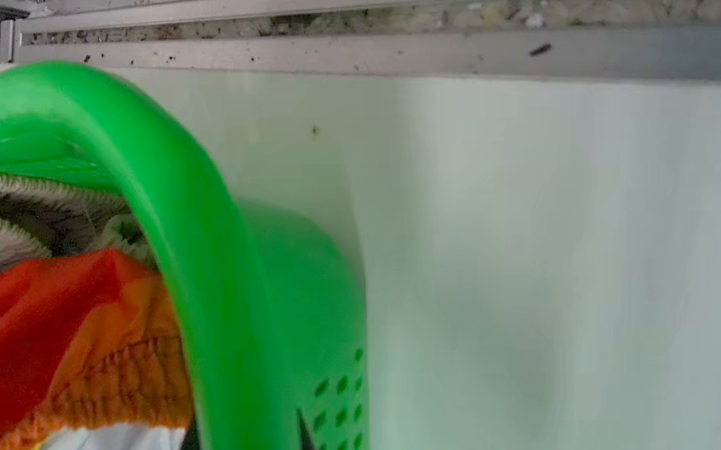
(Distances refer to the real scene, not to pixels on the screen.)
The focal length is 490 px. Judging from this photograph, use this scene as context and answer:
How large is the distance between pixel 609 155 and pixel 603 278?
0.026 metres

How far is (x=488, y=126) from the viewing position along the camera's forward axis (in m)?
0.138

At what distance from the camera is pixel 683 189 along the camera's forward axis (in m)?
0.121

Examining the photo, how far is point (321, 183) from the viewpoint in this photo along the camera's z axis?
16.5 centimetres

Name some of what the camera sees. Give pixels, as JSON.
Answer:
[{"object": "basket", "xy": [155, 144]}]

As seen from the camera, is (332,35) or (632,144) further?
(332,35)

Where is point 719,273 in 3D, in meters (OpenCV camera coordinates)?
(0.069, 0.007, 0.120)

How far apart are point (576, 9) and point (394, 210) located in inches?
2.70

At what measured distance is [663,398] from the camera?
12.8 cm

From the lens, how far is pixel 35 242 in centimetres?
14.6

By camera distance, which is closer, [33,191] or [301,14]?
[33,191]

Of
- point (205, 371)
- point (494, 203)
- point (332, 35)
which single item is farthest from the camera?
point (332, 35)

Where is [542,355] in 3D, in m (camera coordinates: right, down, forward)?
(0.042, 0.028, 0.139)

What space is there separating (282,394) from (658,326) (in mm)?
91

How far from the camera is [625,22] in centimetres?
13.0

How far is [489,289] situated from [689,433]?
44 millimetres

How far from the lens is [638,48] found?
128 mm

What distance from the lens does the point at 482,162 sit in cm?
14.0
